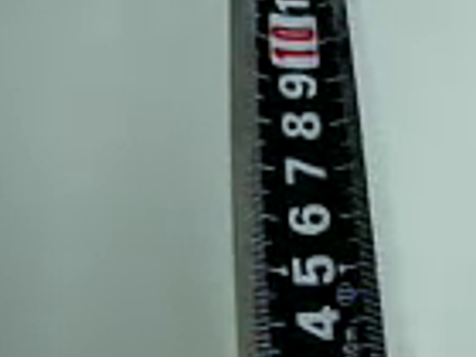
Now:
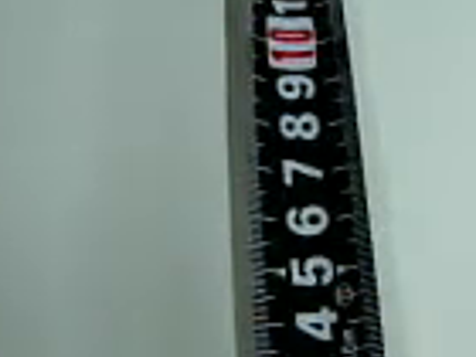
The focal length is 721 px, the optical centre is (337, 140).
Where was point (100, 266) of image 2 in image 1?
[107, 99]
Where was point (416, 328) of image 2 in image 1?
[395, 149]
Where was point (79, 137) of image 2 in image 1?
out of view
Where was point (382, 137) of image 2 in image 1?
out of view
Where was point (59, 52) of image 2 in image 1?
out of view
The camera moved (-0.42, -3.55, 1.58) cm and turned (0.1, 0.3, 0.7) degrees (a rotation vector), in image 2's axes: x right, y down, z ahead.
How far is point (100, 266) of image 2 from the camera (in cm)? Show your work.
In image 1: (107, 99)
Lens distortion: too large to triangulate
Estimated depth ≈ 14.7 cm
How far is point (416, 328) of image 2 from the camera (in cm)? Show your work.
In image 1: (395, 149)
Lens distortion: too large to triangulate
Estimated depth ≈ 14.1 cm
